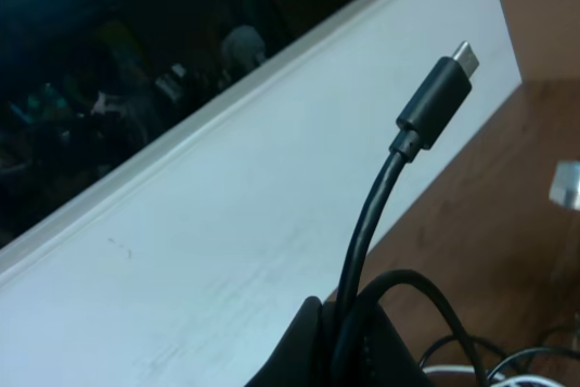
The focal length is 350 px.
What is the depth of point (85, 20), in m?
0.961
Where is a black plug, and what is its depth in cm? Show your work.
Location: (440, 95)
Edges: (418, 88), (453, 113)
Size in the image = √((453 - 418)² + (113 - 88)²) = 43 px
True size ≈ 1.2 cm
Depth = focal length × true size / size in the image = 350 × 1.2 / 43 = 9.8 cm
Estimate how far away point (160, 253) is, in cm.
46.5
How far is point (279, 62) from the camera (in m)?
0.540
